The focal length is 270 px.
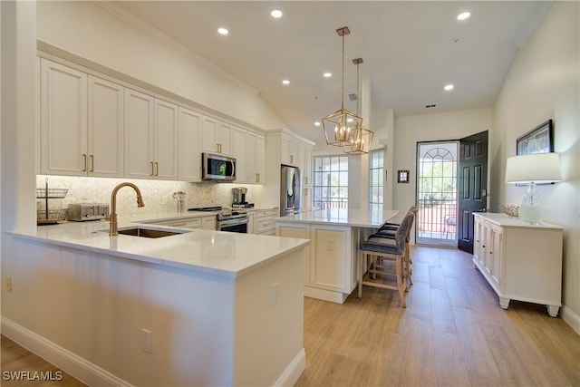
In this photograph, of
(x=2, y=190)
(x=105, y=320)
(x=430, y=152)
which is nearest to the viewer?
(x=105, y=320)

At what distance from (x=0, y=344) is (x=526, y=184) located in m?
5.57

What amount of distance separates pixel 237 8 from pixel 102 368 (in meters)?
3.69

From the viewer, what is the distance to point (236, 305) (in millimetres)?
1180

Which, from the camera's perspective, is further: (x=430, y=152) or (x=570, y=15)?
(x=430, y=152)

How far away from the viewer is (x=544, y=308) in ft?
9.27

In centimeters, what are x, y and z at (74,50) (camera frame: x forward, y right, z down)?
(280, -223, -148)

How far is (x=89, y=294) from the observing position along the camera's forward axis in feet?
5.39

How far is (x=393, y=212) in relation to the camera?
163 inches

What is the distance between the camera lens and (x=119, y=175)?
3.07 metres

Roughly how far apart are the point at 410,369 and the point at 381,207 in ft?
16.3

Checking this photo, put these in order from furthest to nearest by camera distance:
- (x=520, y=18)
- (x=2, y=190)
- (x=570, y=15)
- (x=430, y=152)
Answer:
1. (x=430, y=152)
2. (x=520, y=18)
3. (x=570, y=15)
4. (x=2, y=190)

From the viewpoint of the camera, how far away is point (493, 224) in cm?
316

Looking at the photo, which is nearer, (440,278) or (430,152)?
(440,278)

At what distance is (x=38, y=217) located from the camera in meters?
2.54

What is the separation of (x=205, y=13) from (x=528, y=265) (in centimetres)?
460

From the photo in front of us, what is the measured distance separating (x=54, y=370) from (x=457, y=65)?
5939mm

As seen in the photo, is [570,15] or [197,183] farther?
[197,183]

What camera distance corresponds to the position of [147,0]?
313cm

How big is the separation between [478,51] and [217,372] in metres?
5.11

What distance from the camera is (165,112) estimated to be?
3656 millimetres

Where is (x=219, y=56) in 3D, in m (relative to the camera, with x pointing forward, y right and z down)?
(4.37, -1.13, -2.21)

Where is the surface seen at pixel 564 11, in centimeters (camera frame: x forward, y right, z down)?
(270, 273, -182)
